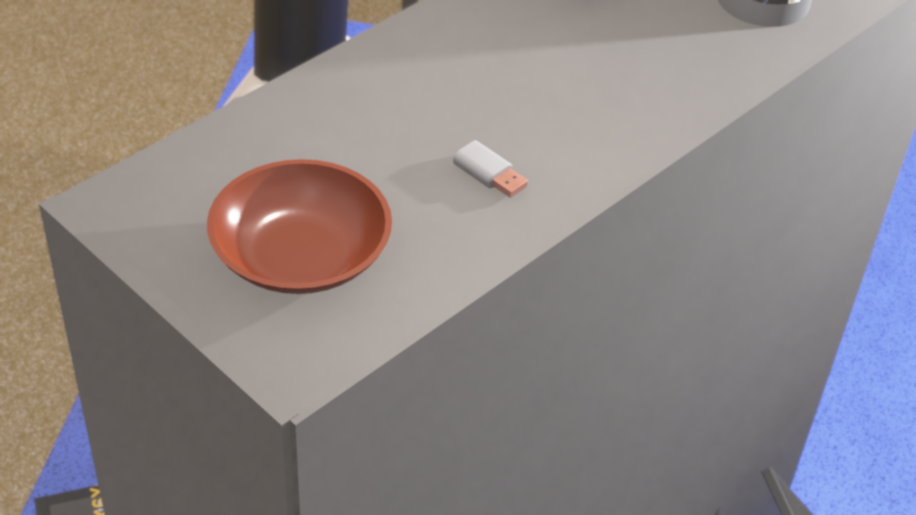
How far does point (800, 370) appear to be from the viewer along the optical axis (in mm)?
1092

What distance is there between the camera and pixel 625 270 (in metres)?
0.77

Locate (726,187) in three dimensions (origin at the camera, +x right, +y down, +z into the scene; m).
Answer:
(0.144, -0.038, 0.804)

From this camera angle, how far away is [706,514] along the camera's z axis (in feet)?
3.68

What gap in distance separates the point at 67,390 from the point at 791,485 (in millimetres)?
1511

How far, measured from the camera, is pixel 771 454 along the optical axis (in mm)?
1160

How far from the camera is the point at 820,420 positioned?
1367 millimetres

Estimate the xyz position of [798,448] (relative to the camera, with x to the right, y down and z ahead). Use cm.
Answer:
(27.4, 15.3, 120.8)

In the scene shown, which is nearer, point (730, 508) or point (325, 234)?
point (325, 234)

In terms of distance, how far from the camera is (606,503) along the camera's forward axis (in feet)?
3.10

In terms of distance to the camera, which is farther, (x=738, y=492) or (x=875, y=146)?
(x=738, y=492)

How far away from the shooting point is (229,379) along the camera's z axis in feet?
2.07

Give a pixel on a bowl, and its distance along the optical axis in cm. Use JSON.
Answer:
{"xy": [299, 225], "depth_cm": 69.0}

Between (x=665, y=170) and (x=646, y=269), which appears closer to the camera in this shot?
(x=665, y=170)

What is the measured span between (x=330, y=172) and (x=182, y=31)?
258.4cm

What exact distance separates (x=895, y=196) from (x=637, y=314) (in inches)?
33.76

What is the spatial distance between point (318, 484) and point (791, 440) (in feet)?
2.02

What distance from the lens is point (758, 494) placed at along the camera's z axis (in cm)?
119.9
